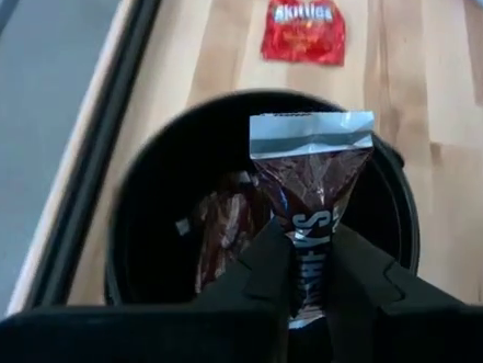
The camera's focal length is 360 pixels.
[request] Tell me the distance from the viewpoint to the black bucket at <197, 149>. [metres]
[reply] 0.208 m.
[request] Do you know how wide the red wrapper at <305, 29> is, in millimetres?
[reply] 77 mm.
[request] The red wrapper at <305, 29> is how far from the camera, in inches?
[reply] 13.4 in.
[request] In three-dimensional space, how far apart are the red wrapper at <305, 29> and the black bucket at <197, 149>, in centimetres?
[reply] 19.5 cm.
